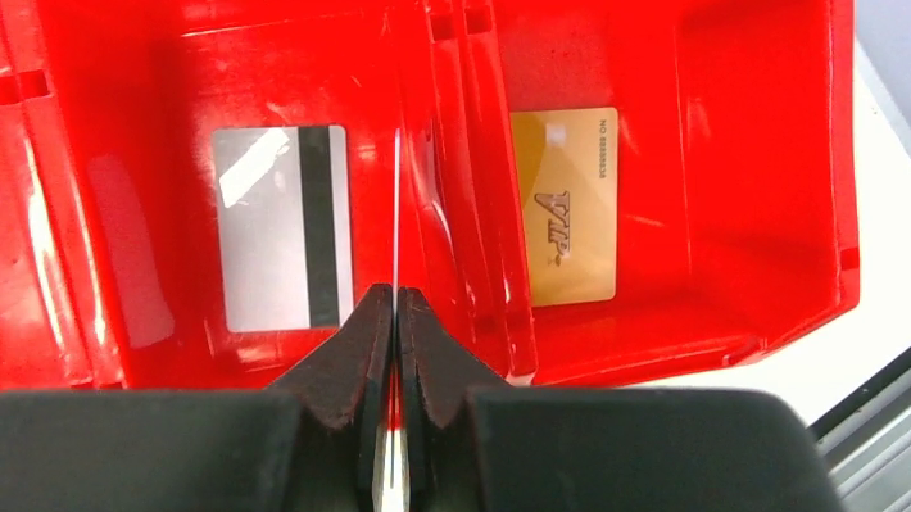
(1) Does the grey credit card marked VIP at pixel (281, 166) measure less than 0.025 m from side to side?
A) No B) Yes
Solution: A
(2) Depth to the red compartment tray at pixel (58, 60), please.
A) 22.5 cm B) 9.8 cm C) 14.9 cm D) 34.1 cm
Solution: C
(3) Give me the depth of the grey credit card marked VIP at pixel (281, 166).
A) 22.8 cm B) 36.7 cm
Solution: A
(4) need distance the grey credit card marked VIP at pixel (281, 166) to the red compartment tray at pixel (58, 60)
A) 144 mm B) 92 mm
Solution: B
